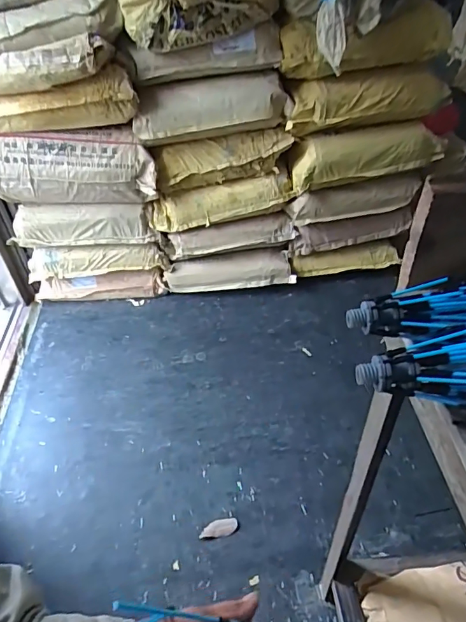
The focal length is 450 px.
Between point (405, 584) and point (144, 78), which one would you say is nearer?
point (405, 584)

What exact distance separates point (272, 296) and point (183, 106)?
0.62 m

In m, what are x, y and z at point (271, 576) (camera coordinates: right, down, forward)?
(0.077, 0.530, 0.902)

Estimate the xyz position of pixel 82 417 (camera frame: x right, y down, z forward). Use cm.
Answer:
(-39.3, 27.9, 117.9)

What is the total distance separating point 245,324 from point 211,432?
1.260 feet

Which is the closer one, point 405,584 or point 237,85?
point 405,584

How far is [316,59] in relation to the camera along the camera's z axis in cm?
108.5

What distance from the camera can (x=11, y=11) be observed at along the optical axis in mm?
970

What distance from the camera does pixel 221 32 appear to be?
1.06 metres

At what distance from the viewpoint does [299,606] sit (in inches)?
33.79

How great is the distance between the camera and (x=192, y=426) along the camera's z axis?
115.9 centimetres

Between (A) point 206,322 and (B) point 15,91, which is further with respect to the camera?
(A) point 206,322

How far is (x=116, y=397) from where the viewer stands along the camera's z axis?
121.4 centimetres

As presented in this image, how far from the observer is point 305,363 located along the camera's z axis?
1285mm

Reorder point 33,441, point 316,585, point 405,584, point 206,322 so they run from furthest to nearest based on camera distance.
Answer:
point 206,322, point 33,441, point 316,585, point 405,584

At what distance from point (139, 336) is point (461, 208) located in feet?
3.78

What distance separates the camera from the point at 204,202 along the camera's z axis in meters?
1.30

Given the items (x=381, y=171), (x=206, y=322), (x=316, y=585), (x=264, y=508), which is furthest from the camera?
(x=206, y=322)

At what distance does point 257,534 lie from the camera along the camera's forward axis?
96.2 cm

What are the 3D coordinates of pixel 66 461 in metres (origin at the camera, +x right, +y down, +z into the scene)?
(-0.407, 0.366, 1.102)

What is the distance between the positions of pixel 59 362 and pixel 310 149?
940 millimetres

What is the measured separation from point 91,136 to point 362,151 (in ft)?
2.38

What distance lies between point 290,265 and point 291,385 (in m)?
0.41
